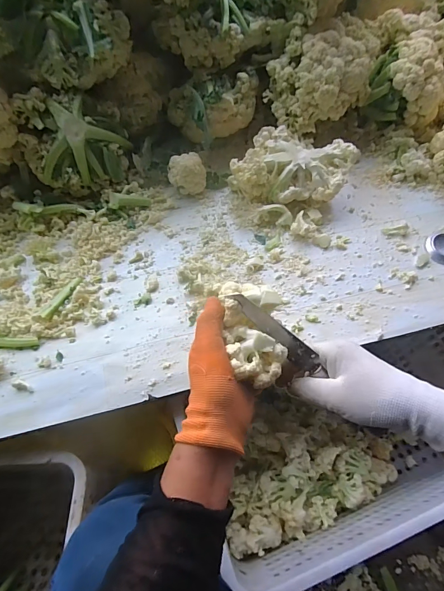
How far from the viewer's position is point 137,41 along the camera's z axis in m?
0.70

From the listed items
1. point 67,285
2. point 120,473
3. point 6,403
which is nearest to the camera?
point 6,403

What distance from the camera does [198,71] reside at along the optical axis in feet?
2.07

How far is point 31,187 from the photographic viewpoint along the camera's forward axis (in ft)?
2.01

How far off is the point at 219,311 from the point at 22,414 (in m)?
0.33

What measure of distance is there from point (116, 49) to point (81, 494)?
664 millimetres

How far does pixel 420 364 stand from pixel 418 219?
0.979 feet

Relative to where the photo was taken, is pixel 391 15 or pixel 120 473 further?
pixel 391 15

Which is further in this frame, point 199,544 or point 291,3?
point 291,3

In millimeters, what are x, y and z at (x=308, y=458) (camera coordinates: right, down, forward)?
(153, 290, 638)

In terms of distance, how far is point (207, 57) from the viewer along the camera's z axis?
2.011ft

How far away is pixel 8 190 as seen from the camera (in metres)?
0.60

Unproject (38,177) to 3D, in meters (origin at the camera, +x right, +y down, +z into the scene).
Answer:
(-0.306, -0.198, 0.602)

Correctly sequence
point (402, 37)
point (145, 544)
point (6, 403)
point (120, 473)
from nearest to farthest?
point (145, 544)
point (6, 403)
point (120, 473)
point (402, 37)

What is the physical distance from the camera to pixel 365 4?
2.478 ft

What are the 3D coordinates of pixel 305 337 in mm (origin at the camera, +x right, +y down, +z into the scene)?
(123, 62, 532)

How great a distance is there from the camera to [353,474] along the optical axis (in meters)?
0.64

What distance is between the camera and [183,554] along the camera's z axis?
278 millimetres

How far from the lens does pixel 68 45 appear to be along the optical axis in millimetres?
550

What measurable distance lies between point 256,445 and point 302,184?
48.3 cm

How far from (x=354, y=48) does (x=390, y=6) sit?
0.835 feet

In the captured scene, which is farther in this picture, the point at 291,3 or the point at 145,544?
the point at 291,3

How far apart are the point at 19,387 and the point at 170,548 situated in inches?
13.02
